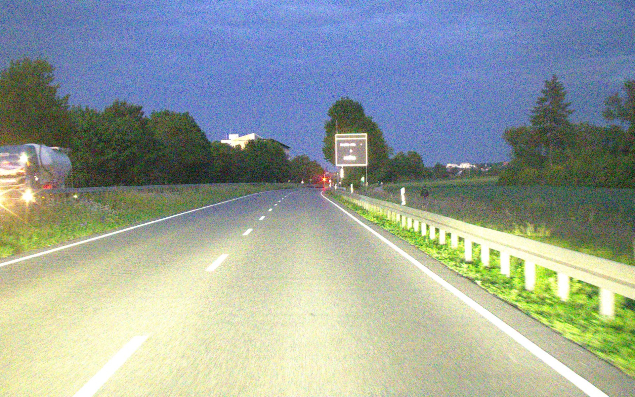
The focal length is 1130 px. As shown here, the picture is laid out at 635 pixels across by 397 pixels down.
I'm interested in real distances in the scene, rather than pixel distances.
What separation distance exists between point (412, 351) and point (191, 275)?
837 centimetres

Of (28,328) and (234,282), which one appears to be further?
(234,282)

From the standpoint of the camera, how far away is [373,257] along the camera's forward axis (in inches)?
871

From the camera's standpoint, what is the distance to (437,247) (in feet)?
84.0

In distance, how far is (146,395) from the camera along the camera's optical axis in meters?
8.01

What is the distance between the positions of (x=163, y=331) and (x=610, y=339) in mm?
4371

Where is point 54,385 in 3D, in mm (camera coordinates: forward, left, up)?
(8474, 1949, -1421)

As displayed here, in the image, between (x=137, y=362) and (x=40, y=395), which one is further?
(x=137, y=362)

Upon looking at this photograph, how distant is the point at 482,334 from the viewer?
11196 millimetres

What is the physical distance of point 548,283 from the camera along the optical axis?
16059 millimetres

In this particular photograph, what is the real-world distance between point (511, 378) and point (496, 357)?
41.3 inches

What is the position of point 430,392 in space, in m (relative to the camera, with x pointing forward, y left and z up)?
(8.19, -0.83, -1.42)

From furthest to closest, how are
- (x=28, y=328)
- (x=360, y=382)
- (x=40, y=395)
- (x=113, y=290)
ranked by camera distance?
(x=113, y=290), (x=28, y=328), (x=360, y=382), (x=40, y=395)

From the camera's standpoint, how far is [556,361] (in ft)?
31.4

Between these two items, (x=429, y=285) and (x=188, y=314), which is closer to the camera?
(x=188, y=314)

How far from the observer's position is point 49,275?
1762 centimetres

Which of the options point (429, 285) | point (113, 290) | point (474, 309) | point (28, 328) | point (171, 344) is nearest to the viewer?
point (171, 344)

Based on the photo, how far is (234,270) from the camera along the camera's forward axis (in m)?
18.9

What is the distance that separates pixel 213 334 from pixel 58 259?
10.4 m

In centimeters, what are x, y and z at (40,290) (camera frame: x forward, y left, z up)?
(1521, 369, -129)

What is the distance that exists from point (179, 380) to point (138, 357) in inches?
48.6

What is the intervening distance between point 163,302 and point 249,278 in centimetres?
373

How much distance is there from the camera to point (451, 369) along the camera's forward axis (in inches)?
360
